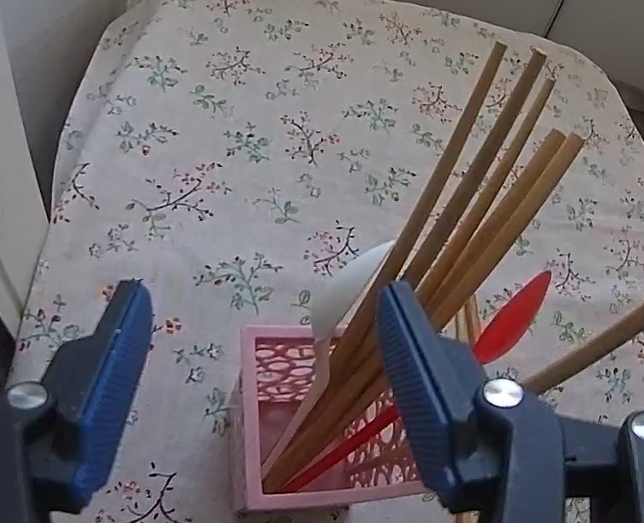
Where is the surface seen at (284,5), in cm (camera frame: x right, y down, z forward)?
(-3.7, -27.4, 52.1)

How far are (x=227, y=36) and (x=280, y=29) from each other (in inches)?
2.33

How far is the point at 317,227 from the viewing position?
0.376 meters

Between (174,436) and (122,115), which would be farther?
(122,115)

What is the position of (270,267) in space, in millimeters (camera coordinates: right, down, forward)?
(-33, 4, 343)

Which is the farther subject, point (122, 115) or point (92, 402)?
point (122, 115)

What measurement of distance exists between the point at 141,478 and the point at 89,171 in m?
0.202

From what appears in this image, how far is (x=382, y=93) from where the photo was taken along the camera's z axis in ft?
1.563

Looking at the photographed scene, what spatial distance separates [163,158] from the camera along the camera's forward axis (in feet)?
1.220

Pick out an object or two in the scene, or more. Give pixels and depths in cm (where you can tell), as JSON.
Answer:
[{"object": "pink perforated utensil holder", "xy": [287, 427]}, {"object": "floral tablecloth", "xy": [251, 135], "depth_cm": 41.0}, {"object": "red spoon", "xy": [514, 311], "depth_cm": 17.0}, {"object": "white spoon", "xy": [350, 291]}]

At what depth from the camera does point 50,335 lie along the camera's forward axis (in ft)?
0.888

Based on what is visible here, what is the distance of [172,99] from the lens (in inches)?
16.01

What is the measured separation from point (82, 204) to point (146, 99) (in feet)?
0.392

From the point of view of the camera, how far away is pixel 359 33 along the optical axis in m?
0.521

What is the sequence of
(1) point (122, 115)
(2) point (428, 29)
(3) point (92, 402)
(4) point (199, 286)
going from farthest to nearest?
(2) point (428, 29) > (1) point (122, 115) > (4) point (199, 286) > (3) point (92, 402)

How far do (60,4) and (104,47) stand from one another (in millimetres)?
68

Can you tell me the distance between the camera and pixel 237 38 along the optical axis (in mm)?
475

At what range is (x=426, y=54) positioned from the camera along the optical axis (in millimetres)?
526
